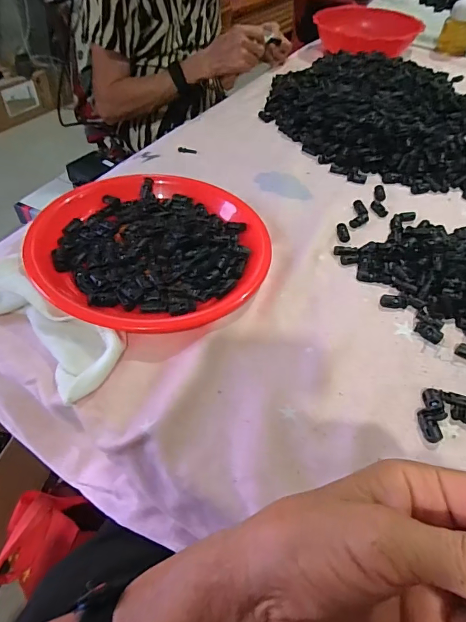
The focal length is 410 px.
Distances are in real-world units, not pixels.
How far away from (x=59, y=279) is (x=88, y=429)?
0.512 ft

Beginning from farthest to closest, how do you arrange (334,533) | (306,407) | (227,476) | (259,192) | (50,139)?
1. (50,139)
2. (259,192)
3. (306,407)
4. (227,476)
5. (334,533)

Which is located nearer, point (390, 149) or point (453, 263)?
point (453, 263)

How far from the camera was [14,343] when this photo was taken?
0.378m

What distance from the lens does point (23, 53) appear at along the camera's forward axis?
1463mm

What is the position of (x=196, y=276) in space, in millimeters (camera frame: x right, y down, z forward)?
(-38, -37, 434)

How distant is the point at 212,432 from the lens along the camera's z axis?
33.4cm

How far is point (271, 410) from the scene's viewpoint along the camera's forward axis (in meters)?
0.352

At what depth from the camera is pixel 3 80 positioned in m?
1.462

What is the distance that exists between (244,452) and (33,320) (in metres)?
0.231

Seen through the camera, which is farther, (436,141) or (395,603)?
(436,141)

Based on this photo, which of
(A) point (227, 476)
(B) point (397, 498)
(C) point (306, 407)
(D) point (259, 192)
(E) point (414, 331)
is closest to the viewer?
(B) point (397, 498)

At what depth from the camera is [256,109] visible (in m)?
0.712

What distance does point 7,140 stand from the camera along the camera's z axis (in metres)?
1.528

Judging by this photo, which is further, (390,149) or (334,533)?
(390,149)

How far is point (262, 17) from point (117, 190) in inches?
57.88

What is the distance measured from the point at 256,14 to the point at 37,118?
3.081 feet

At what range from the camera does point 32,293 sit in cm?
38.0

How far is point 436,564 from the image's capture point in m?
0.146

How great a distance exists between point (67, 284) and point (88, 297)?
0.031 meters

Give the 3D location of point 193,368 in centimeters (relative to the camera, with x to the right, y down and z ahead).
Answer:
(-3.6, 5.2, 37.4)

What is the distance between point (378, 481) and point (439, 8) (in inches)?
56.40

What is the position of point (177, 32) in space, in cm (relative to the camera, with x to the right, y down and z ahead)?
(-11.3, -56.6, 83.3)
